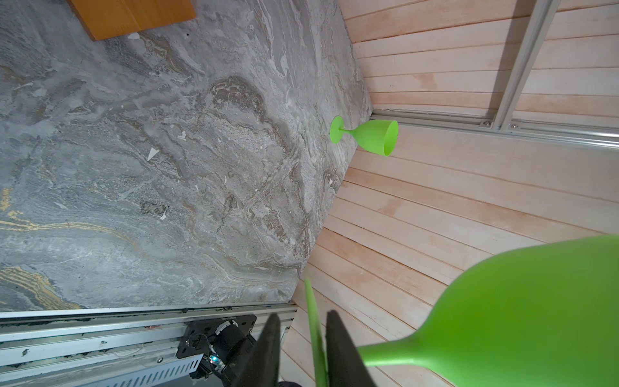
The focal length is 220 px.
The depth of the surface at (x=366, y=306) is 0.679 m.
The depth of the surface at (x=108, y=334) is 0.334 m.
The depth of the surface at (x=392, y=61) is 0.618 m.
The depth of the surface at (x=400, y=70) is 0.637 m.
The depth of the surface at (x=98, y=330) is 0.320 m.
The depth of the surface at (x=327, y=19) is 0.497 m.
